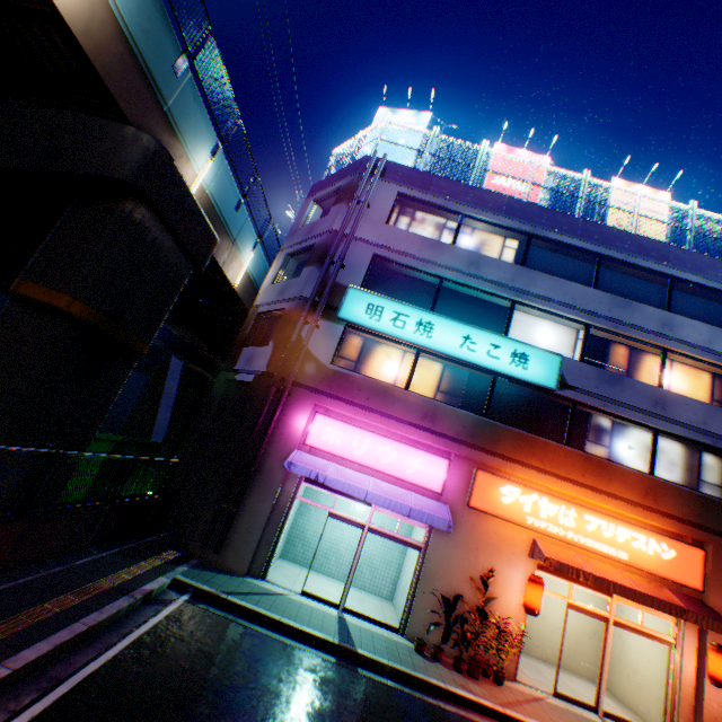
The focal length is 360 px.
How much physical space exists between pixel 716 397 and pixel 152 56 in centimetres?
1993

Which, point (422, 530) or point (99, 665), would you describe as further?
point (422, 530)

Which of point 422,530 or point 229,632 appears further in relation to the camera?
point 422,530

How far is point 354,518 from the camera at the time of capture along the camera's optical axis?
1119cm

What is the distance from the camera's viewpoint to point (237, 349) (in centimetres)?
1468

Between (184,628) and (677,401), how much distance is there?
50.9 ft

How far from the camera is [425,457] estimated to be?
11469 millimetres

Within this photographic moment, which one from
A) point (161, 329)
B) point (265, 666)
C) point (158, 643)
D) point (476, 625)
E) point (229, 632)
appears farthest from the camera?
point (161, 329)

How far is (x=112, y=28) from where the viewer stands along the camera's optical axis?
24.2 feet

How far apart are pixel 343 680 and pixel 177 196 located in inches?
472

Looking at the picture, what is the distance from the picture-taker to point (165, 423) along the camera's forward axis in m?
38.5

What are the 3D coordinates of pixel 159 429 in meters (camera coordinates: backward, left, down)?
(-38.34, 21.39, 7.25)

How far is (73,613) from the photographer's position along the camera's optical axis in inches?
240

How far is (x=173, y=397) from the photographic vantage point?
129 ft

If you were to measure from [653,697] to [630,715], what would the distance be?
0.87 m

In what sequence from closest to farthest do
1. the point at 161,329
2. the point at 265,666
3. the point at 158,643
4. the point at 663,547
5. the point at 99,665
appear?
the point at 99,665
the point at 158,643
the point at 265,666
the point at 663,547
the point at 161,329

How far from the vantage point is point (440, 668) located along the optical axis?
9102mm

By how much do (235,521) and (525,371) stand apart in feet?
34.1

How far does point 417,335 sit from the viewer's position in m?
12.5

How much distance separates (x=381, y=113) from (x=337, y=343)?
12902mm

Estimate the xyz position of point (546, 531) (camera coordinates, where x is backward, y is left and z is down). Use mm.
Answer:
(-10930, -5619, 5175)

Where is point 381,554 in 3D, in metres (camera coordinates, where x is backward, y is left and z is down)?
(-13.56, -0.78, 7.27)
